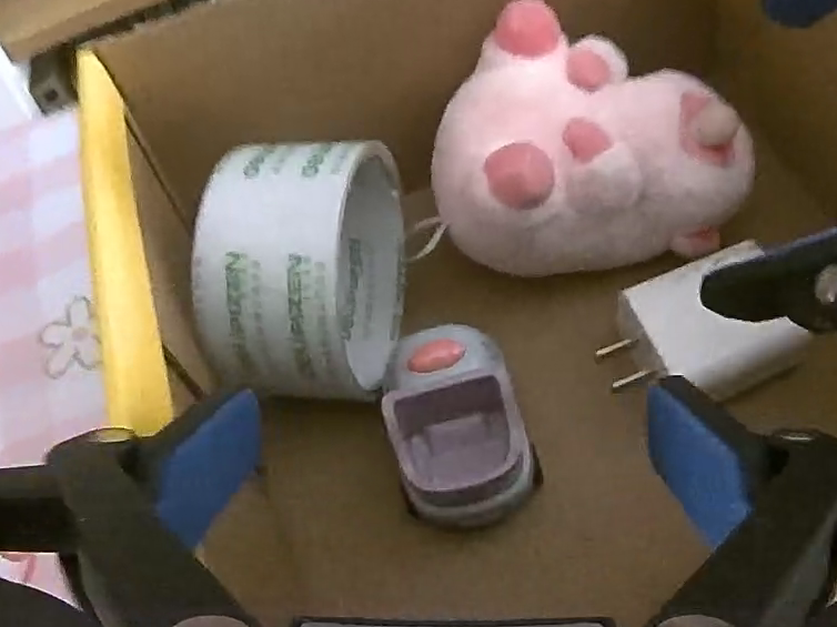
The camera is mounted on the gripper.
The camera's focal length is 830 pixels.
An arrow drawn on the photo from the grey toy car to the white tape roll points which way horizontally, right or left?
(A) right
(B) left
=> (B)
A scan reads the image's pixels row by row starting from the top. Which does it reach first, the white tape roll or the grey toy car?
(A) the grey toy car
(B) the white tape roll
=> (B)
Which way should I push the white tape roll to get it farther from the grey toy car: left or right, from the camera's view?
(A) left
(B) right
=> (A)
